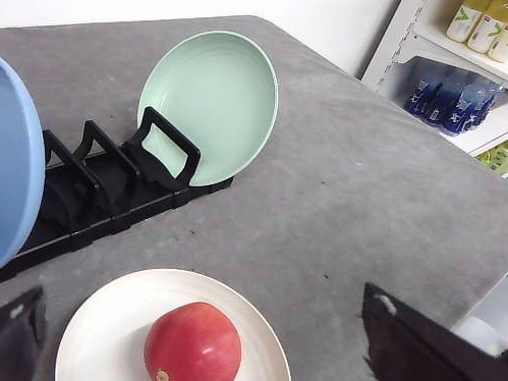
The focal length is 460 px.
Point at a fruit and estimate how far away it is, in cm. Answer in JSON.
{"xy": [193, 348], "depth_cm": 35.6}
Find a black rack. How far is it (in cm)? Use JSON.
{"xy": [96, 194], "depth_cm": 46.3}
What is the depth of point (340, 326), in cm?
50.6
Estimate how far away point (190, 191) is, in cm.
57.9
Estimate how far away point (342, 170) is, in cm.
74.0
